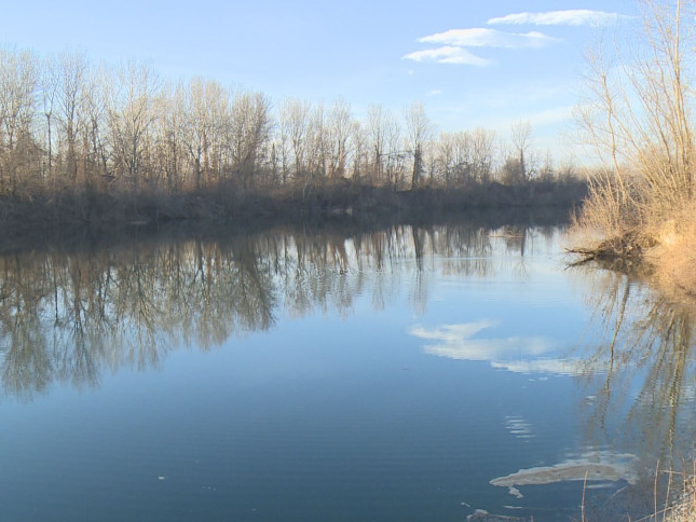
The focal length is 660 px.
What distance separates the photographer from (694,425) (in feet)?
20.9

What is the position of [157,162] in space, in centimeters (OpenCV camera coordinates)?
(-1315, -679, 4563)

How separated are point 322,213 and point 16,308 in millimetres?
39232

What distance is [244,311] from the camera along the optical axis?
42.7 ft

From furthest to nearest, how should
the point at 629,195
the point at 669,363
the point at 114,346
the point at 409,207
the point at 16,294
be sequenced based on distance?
the point at 409,207 → the point at 629,195 → the point at 16,294 → the point at 114,346 → the point at 669,363

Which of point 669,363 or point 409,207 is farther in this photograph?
point 409,207

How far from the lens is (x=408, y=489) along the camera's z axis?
5276 millimetres

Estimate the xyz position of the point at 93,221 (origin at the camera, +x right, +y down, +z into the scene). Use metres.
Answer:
(-14.29, -2.21, 37.19)

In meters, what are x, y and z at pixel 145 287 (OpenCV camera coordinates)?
(-4.96, 0.65, 16.21)

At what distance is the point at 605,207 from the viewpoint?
20.2m

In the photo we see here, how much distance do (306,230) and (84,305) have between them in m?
23.1

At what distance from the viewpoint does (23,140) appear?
3458 cm

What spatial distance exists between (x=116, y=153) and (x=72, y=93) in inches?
170

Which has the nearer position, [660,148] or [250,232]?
[660,148]

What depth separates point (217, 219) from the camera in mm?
44495

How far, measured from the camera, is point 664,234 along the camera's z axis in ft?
57.2

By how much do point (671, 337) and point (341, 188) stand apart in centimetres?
4496

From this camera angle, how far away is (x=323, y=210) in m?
52.5

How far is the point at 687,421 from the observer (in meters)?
6.50

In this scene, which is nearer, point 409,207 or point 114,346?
point 114,346

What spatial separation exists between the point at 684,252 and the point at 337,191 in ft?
136

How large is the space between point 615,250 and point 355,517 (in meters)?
17.8

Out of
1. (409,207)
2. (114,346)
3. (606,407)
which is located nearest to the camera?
(606,407)
